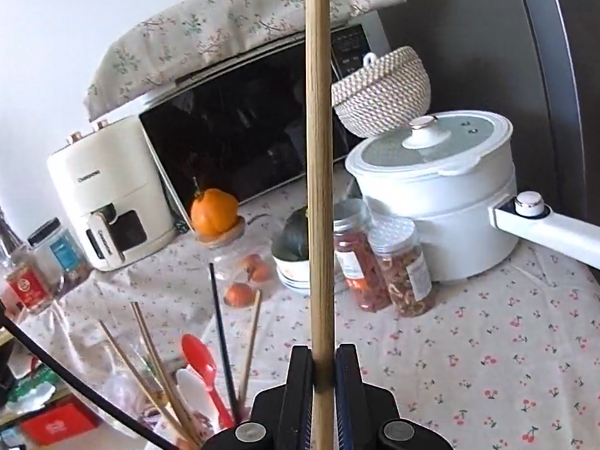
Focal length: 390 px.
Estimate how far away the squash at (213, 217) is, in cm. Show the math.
Physical size ≈ 7.6 cm
Edges: (213, 188), (213, 237)
Apparent size = 237 − 188 = 49 px
Depth = focal length × physical size / apparent size = 390 × 7.6 / 49 = 60.5 cm
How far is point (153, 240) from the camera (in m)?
0.75
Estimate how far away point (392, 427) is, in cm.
7.9
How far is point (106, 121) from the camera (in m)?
0.68
